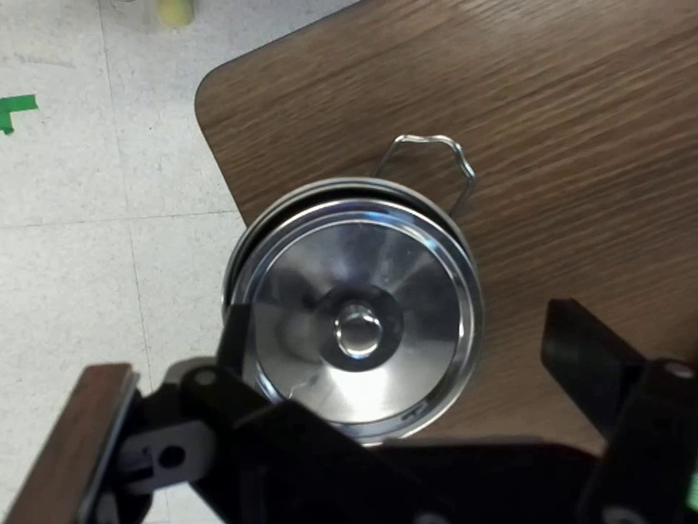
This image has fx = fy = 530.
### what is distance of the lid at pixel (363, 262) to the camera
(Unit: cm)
Estimated at 17.0 centimeters.

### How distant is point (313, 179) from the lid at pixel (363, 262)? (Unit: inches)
I get 2.7 inches.

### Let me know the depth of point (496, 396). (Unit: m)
0.254 meters or so.

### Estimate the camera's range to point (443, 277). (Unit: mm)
It's about 172 millimeters away.

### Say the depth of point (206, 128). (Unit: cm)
Maybe 21.8 centimeters.

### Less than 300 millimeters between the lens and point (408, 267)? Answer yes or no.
yes

